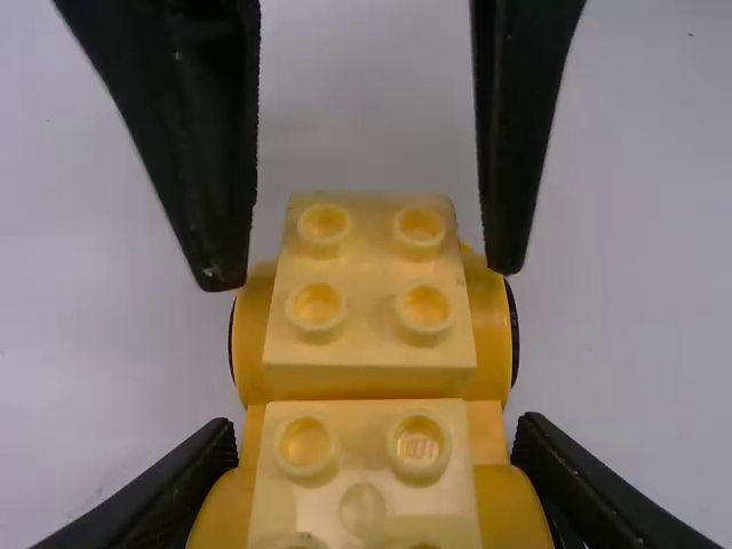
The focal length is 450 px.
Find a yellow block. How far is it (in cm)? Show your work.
Location: (370, 320)
Endpoints: (272, 297), (467, 293)
Size in pixels = sqrt((467 - 272)**2 + (297 - 293)**2) = 195 px
True size ~ 3.2 cm
Distance from the camera = focal length * true size / size in pixels = 450 * 3.2 / 195 = 7.4 cm
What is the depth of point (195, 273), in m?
0.079
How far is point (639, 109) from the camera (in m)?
0.167
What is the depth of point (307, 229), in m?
0.078
